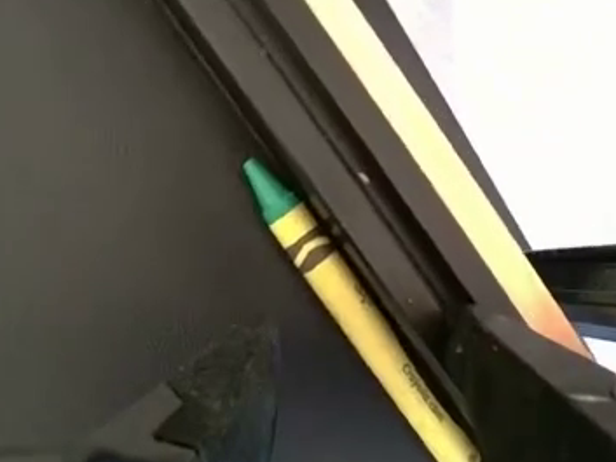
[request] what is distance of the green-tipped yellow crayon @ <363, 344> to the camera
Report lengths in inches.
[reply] 4.0in
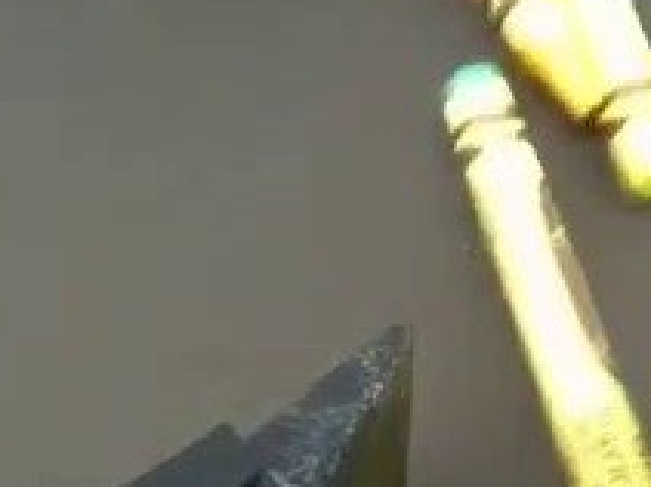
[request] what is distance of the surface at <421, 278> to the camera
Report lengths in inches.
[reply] 5.1in
